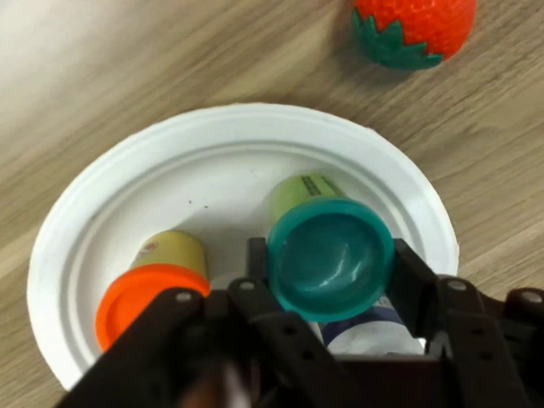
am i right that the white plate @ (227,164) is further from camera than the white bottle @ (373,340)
yes
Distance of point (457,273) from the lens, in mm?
251 mm
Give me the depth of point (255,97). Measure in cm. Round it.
19 cm
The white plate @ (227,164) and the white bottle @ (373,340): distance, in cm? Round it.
10 cm
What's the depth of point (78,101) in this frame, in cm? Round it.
18 cm
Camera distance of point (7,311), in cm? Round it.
22 cm
